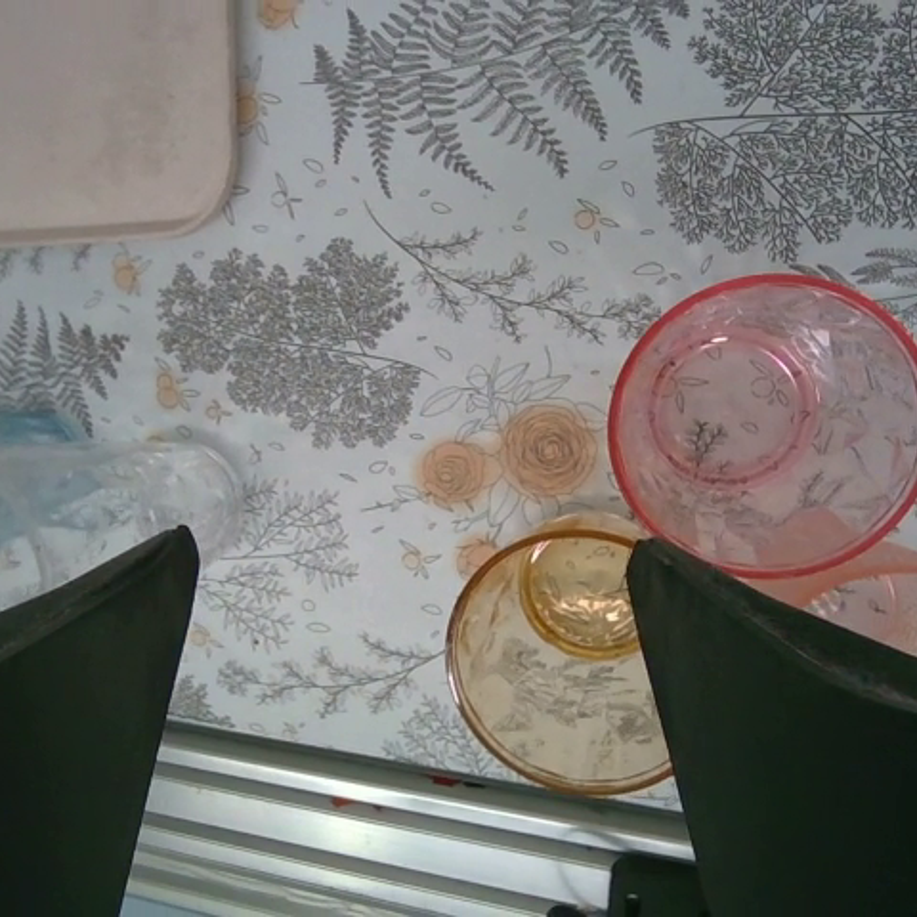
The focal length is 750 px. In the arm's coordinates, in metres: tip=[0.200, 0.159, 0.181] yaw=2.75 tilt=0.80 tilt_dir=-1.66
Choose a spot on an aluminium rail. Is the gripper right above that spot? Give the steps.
Aluminium rail: at (417, 822)
Going straight down, the gripper lands at: (538, 457)
Gap right in the picture ≈ -0.054 m
Gap up in the picture ≈ -0.176 m
Picture right, in the arm's axes = (cos(yaw), sin(yaw)) = (cos(2.75), sin(2.75)) = (-0.924, 0.382)
Picture up, in the arm's axes = (-sin(yaw), cos(yaw)) = (-0.382, -0.924)
Move = gap right * picture right + gap up * picture up = -0.054 * (-0.924, 0.382) + (-0.176) * (-0.382, -0.924) = (0.117, 0.142) m
New position = tip + move = (0.200, 0.159) + (0.117, 0.142) = (0.317, 0.301) m
Distance to move = sqrt(0.117^2 + 0.142^2) = 0.184 m
Lined up (within 0.02 m)? 0.184 >= 0.02, so no
